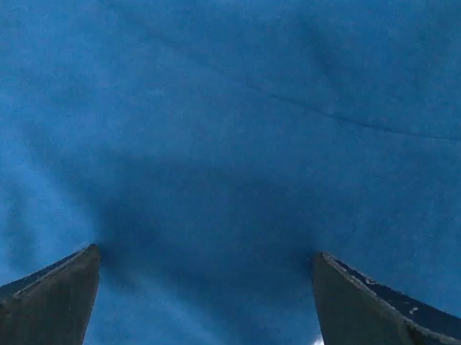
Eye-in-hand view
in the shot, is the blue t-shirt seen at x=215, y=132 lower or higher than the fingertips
Higher.
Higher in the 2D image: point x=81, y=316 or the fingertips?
The fingertips.
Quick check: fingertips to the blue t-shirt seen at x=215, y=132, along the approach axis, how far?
Approximately 0.026 m.
